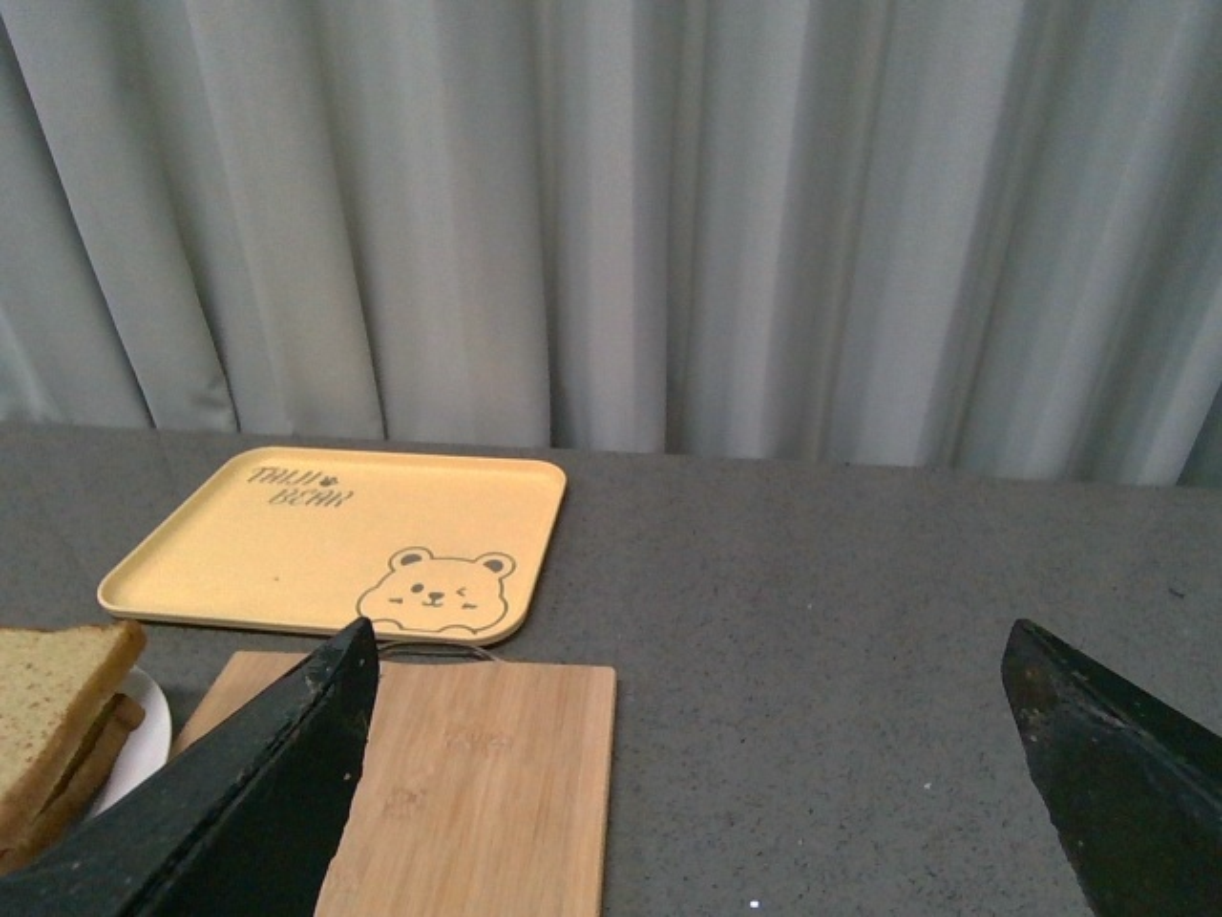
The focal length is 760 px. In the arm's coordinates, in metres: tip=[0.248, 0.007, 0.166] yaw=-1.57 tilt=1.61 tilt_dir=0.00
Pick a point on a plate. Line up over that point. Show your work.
Plate: pixel (146, 749)
Spot straight below the gripper: below the image
Offset right in the image ~ -0.265 m
Offset up in the image ~ 0.207 m
Image right, in the arm's axes = (cos(yaw), sin(yaw)) = (cos(-1.57), sin(-1.57)) = (0.001, -1.000)
Image up, in the arm's axes = (-sin(yaw), cos(yaw)) = (1.000, 0.001)
Move = offset right * image right + offset up * image up = -0.265 * (0.001, -1.000) + 0.207 * (1.000, 0.001) = (0.207, 0.265) m
Goal = tip + move = (0.248, 0.007) + (0.207, 0.265) = (0.455, 0.272) m
Distance to move = sqrt(0.207**2 + 0.265**2) = 0.336 m
Lined up before moving (within 0.02 m)? 0.336 >= 0.02, so no
